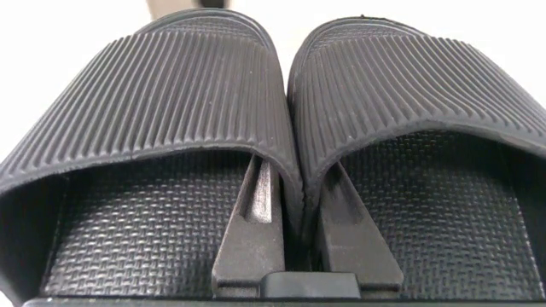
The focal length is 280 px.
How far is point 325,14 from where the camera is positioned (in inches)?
9.49

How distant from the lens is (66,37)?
0.269 meters

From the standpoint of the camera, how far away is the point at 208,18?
155 millimetres

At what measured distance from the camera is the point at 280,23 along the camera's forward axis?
0.818 feet

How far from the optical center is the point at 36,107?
13.57 inches

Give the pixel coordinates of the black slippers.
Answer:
[171,111]

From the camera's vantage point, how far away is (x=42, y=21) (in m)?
0.255
